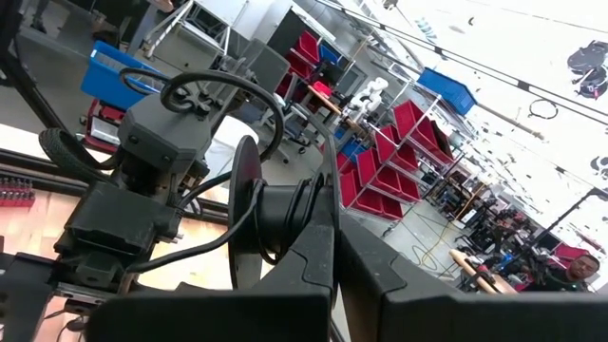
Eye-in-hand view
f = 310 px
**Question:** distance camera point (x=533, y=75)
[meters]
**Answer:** Around 3.595 meters

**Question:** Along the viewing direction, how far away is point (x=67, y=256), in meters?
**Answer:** Around 0.212 meters

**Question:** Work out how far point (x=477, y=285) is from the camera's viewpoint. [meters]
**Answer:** Around 2.212 meters

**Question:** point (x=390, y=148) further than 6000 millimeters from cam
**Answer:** Nope

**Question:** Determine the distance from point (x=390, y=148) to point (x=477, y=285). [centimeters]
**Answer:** Around 152.0 centimeters

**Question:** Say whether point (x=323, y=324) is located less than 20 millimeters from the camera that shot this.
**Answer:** Nope

